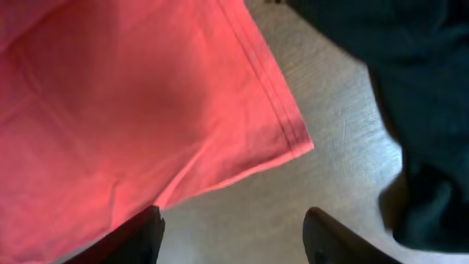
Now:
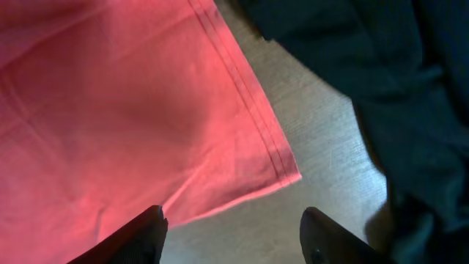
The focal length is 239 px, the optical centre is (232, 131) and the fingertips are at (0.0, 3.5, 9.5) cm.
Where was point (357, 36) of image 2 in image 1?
out of view
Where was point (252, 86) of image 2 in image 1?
[262, 54]
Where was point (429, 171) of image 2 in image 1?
[448, 138]
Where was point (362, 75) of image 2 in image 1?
[379, 37]
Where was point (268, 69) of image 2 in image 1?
[279, 35]
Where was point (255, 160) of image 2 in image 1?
[266, 130]
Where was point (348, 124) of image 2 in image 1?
[363, 92]
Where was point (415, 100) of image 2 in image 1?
[436, 62]
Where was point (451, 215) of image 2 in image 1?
out of view
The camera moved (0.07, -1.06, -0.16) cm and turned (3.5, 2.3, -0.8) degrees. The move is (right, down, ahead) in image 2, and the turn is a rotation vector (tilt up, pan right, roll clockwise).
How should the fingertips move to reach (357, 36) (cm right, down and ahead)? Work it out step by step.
Match in image 1: out of view, so can't triangulate
Depth: about 14.1 cm
Right of the camera: about 7.5 cm
Down from the camera: about -5.7 cm
Offset = (right, down, depth) - fingertips = (7.5, -5.7, 14.1) - (0.0, 3.5, 9.5) = (7.5, -9.2, 4.6) cm
Would closing now pinch that exact spot? no
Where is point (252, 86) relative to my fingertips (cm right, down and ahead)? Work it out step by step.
Match in image 1: (262, 54)
Lens distortion: small
With the camera's turn undone = (262, 54) rotated by (-3.5, -2.3, 0.8) degrees = (253, 70)
Shift in y = 70 - 86 = -16 px
Pixels from centre = 70 - 131 = -61 px
Depth = (focal length * move down - pixels from centre * move ahead) / shift = (239 * (-1.06) - (-61) * (-0.16)) / (-16) = (-253.34 - 9.76) / (-16) = -263.1 / (-16) = 16.4 cm
Right of the camera = (x - centre x) * depth / focal length = (252 - 232) * 16.4 / 239 = 1.4 cm
Down from the camera = (y - centre y) * depth / focal length = (86 - 131) * 16.4 / 239 = -3.1 cm
Offset = (right, down, depth) - fingertips = (1.4, -3.1, 16.4) - (0.0, 3.5, 9.5) = (1.4, -6.6, 6.9) cm
Would closing now pinch that exact spot? no
